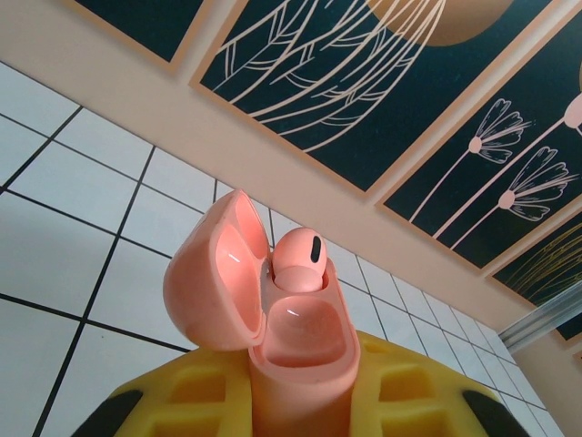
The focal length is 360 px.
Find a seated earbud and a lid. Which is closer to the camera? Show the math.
Seated earbud: at (300, 255), depth ≈ 9.3 cm
Lid: at (215, 278), depth ≈ 6.2 cm
Comparison: 6.2 < 9.3
Closer: lid
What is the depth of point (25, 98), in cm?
40.6
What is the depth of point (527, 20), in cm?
46.5
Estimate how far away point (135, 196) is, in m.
0.41
